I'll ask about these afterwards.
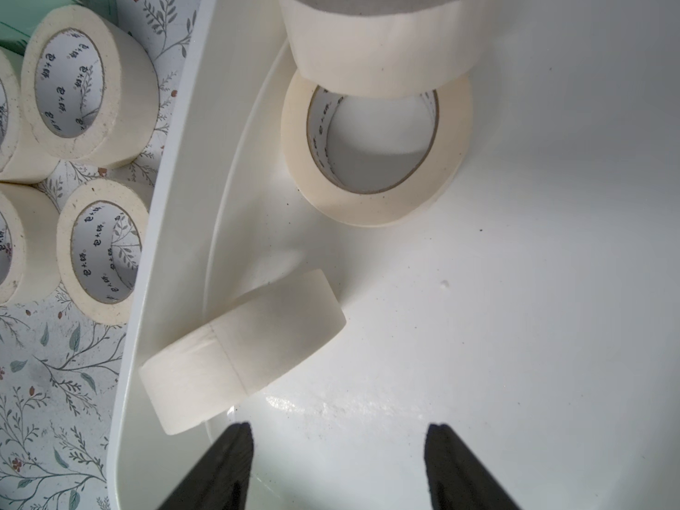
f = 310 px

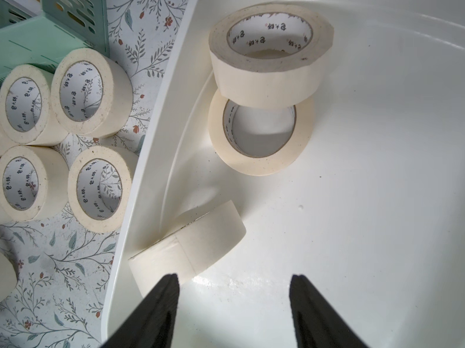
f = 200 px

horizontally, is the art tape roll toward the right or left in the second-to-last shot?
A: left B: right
A
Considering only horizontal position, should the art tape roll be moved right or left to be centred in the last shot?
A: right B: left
A
